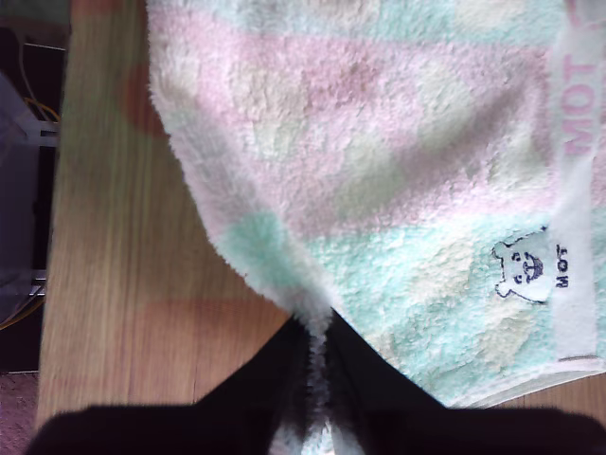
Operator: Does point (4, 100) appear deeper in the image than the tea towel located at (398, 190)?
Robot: Yep
